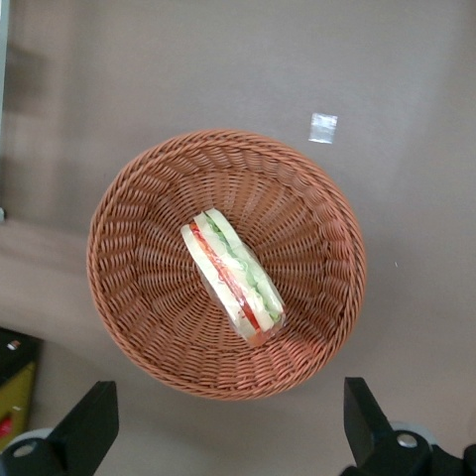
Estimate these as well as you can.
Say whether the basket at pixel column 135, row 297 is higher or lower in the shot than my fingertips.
Higher.
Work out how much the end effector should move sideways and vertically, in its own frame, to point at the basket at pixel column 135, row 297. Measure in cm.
Left by 12.9 cm, down by 5.9 cm.
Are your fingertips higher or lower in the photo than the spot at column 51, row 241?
Lower.
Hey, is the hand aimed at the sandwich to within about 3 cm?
Yes.
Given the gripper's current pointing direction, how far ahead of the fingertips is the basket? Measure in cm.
28.4 cm.
